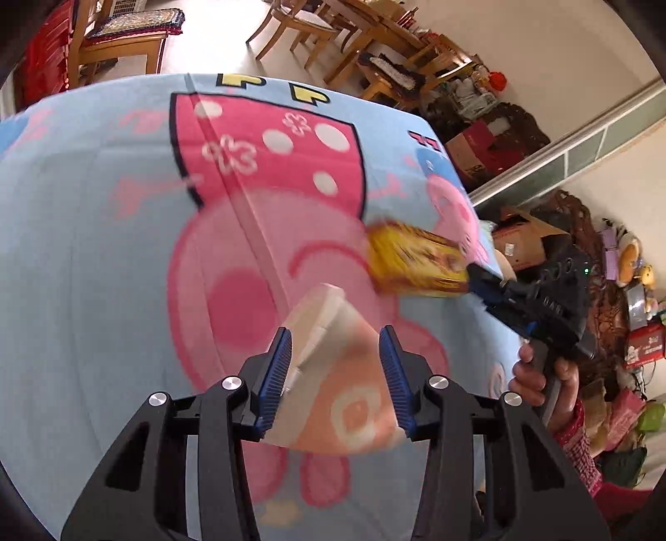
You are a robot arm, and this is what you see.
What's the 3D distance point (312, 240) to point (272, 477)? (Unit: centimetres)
16.5 centimetres
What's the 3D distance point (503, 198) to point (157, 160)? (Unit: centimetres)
135.9 centimetres
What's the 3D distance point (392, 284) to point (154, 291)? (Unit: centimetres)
17.3 centimetres
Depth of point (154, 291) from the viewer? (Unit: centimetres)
11.6 centimetres
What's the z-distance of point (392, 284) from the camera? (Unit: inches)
8.2 inches
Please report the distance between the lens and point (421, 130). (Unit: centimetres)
38.9 centimetres
